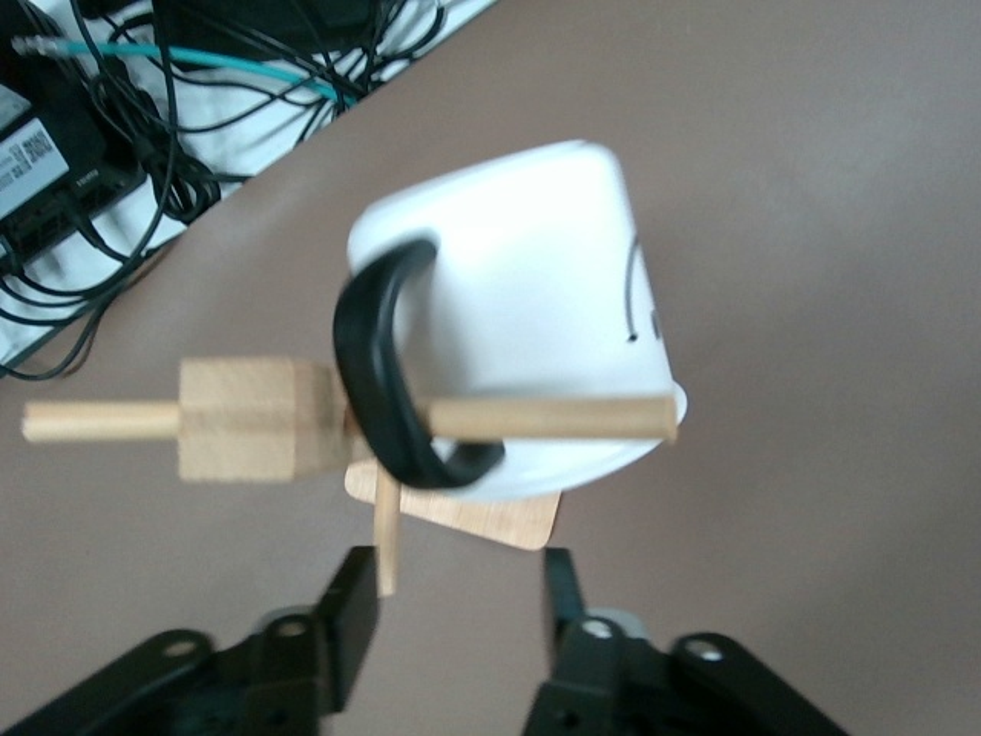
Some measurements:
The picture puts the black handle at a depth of 13.1 cm.
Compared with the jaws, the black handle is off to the left.
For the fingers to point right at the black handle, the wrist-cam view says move up.
